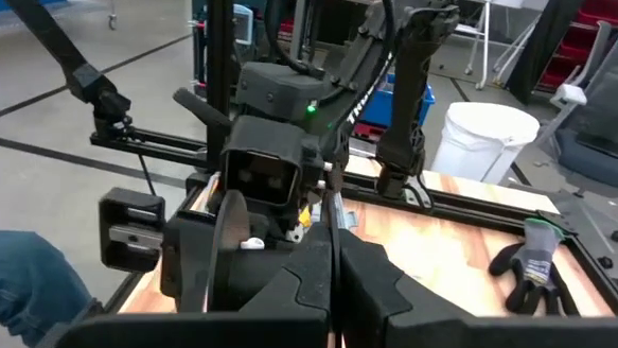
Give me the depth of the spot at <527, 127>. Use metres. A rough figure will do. 1.7
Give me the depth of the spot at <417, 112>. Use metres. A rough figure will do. 0.6
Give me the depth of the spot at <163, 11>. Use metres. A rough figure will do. 4.9
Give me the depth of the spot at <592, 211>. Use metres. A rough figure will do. 2.1
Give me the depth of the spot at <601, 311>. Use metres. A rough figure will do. 0.6
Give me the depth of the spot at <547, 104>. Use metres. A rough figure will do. 3.7
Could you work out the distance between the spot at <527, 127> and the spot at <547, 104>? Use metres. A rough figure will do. 2.6
